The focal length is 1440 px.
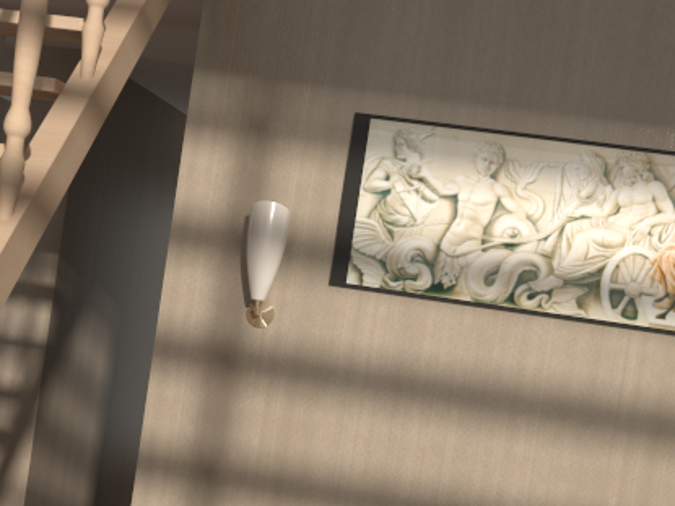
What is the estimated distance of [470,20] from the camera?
4094 mm

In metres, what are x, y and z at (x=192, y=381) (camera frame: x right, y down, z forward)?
(-0.42, 0.37, 4.13)

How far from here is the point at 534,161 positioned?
4047 mm

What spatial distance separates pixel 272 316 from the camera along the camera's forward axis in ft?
13.5

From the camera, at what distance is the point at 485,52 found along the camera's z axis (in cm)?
408

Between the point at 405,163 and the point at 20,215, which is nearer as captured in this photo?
the point at 20,215

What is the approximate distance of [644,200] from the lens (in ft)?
13.2

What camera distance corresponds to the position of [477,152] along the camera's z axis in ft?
13.3

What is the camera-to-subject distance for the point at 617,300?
4.01 metres

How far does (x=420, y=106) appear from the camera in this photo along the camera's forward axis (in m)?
4.10

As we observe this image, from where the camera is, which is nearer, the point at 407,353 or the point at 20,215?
the point at 20,215

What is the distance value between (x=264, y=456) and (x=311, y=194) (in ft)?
2.49

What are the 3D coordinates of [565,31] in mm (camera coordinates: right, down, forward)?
(618, -603, 4065)

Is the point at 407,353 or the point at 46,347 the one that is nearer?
the point at 407,353

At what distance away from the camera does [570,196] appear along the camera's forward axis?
159 inches

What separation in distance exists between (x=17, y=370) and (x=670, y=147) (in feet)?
11.5

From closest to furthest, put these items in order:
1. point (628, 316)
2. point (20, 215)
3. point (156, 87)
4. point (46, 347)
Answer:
point (20, 215) < point (628, 316) < point (46, 347) < point (156, 87)

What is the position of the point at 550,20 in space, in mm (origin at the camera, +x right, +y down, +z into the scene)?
(579, -635, 4070)

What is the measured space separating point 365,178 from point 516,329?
59cm

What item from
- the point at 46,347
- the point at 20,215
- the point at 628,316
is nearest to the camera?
the point at 20,215

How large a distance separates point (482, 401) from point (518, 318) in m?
0.25

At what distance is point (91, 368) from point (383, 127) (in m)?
3.67

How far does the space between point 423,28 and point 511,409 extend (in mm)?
1088
